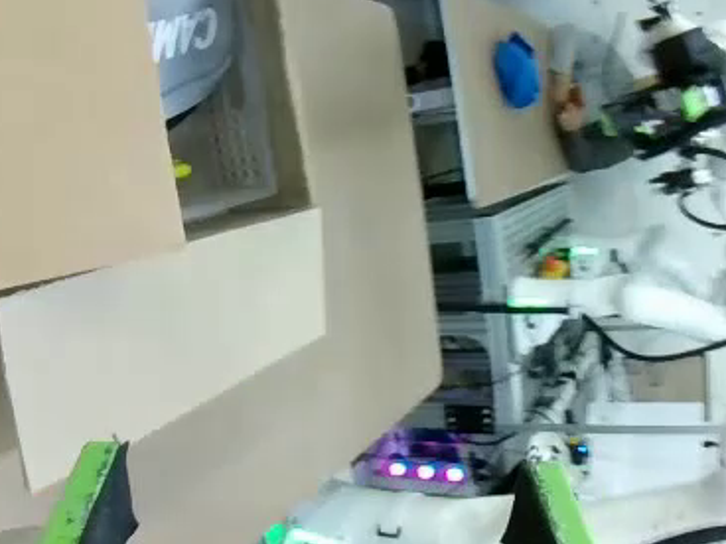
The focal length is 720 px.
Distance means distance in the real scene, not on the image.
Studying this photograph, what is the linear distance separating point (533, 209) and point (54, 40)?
1.941m

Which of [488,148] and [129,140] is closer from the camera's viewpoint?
[129,140]

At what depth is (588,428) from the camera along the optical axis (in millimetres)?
1875

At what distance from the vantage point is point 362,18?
0.963 metres

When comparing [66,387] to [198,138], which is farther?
[198,138]

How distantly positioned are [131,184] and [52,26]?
11.6 cm

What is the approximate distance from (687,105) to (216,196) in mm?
457

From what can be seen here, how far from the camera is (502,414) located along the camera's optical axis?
6.424 feet

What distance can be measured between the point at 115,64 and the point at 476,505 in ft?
2.389

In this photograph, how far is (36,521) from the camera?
47.6 cm

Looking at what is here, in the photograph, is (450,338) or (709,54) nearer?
(709,54)

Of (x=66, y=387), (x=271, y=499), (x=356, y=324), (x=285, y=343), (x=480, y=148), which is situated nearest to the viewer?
(x=66, y=387)

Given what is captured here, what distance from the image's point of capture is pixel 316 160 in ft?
2.770

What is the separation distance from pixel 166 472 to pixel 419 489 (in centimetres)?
194.8

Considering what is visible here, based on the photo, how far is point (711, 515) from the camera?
26.12 inches

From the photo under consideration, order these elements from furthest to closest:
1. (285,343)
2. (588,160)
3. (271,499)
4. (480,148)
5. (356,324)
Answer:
1. (588,160)
2. (480,148)
3. (356,324)
4. (271,499)
5. (285,343)

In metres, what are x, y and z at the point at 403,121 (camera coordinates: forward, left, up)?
(1.056, -0.063, 0.225)

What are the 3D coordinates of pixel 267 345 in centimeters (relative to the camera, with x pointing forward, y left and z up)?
(57.6, 7.7, -6.0)

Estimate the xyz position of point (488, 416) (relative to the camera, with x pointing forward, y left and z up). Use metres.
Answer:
(1.981, -0.359, -0.406)

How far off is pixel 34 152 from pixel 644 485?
6.568ft

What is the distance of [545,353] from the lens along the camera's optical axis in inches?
83.34

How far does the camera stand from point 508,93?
6.535ft

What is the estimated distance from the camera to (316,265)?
0.641 metres
